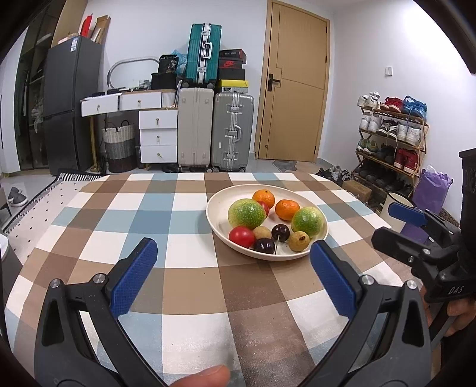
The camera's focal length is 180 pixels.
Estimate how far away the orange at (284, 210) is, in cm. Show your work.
True size: about 3.5 cm
Edge pixels: (279, 217), (292, 200)
Size in the image = sqrt((292 - 279)^2 + (217 - 200)^2) = 21 px
Distance = focal length * true size / size in the image = 180 * 3.5 / 21 = 30.0 cm
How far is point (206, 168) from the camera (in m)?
1.657
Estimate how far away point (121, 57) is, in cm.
135.6
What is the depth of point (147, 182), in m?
0.391
